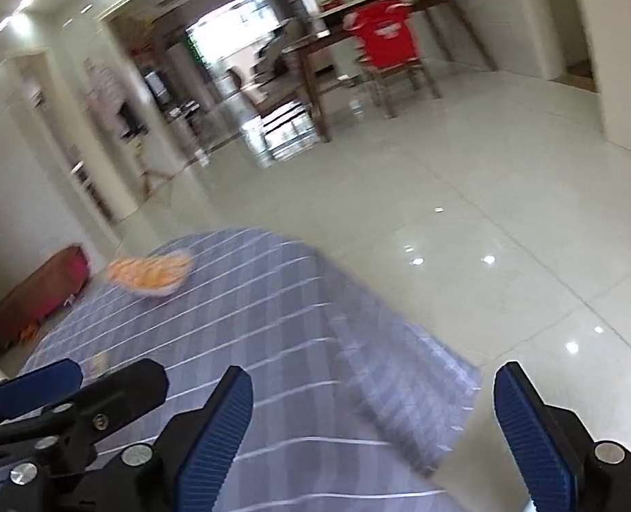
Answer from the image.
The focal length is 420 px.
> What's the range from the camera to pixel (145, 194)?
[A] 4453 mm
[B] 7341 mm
[A]
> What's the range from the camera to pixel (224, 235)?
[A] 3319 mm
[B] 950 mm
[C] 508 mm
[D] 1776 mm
[C]
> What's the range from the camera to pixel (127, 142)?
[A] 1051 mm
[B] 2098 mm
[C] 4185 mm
[C]
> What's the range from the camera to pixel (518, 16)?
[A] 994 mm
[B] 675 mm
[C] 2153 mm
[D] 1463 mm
[C]
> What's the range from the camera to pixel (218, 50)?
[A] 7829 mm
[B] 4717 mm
[B]
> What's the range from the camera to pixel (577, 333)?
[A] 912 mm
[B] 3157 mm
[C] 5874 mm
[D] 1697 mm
[A]
